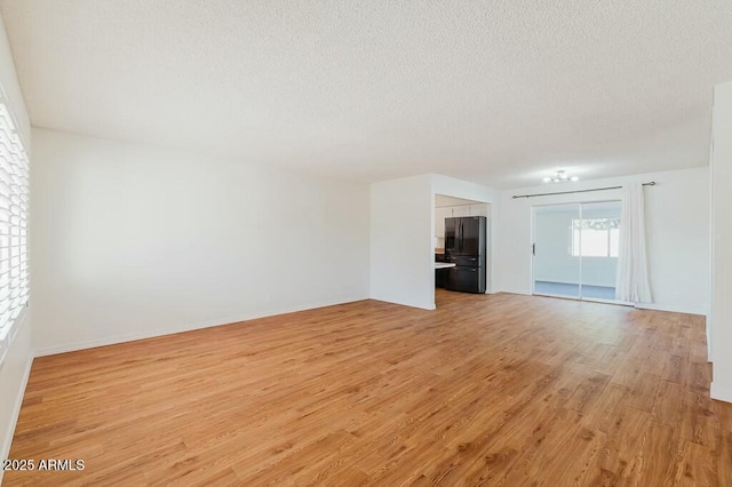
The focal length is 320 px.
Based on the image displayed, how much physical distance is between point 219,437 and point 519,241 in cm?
743

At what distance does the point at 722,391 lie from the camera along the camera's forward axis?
2586 mm

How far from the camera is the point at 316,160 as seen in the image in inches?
199

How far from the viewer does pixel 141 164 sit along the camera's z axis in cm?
423

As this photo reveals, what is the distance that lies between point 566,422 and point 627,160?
4621mm

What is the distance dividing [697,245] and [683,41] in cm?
524

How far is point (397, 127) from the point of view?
141 inches

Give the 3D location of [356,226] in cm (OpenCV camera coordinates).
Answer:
(-21, -36, 695)

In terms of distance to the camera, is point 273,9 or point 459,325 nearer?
point 273,9

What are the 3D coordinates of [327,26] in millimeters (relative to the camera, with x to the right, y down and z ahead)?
(-230, -1301, 1915)

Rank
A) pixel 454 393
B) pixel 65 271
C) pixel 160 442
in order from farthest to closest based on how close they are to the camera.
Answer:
1. pixel 65 271
2. pixel 454 393
3. pixel 160 442

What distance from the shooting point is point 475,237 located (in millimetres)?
7715

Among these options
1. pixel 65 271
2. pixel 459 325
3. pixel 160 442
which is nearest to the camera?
pixel 160 442

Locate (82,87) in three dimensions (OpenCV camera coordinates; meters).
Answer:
(-2.38, -1.31, 2.68)

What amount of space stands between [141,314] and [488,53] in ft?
15.9

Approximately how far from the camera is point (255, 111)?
10.3ft

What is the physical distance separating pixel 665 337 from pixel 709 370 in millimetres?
1234

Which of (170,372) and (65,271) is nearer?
(170,372)

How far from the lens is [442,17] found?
71.6 inches

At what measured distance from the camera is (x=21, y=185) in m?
2.54

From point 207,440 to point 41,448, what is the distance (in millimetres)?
977

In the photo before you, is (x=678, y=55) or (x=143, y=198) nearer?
(x=678, y=55)

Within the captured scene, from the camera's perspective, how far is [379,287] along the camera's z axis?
704 centimetres
